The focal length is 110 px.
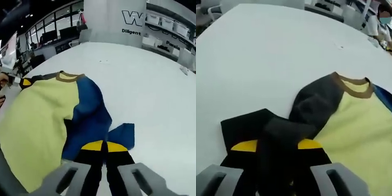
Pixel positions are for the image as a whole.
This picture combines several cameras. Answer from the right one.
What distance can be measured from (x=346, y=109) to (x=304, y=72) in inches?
4.17

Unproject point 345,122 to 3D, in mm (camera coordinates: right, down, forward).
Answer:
(84, 39, 168)

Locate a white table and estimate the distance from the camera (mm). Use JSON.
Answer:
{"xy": [257, 52], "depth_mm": 225}

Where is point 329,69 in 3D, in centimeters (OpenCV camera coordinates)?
(8.5, -6.4, 25.4)

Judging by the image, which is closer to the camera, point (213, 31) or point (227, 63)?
point (227, 63)

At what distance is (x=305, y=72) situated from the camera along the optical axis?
222mm

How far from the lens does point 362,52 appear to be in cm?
43.7

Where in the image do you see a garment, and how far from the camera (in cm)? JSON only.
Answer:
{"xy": [364, 126], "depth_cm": 17.3}

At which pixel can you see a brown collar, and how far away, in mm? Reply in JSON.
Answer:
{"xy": [354, 82], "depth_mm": 243}

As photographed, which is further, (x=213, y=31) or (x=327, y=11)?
(x=327, y=11)

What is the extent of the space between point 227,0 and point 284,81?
1.811m

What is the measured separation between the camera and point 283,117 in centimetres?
15.5

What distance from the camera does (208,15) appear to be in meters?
0.994

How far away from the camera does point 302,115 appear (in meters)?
0.144

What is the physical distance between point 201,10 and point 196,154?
2.066m

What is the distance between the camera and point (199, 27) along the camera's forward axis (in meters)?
0.940

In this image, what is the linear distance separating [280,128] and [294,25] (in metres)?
0.429

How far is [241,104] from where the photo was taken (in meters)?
0.148

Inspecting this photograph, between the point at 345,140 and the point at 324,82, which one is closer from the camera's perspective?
the point at 345,140

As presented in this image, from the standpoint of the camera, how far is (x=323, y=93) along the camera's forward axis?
0.186 meters
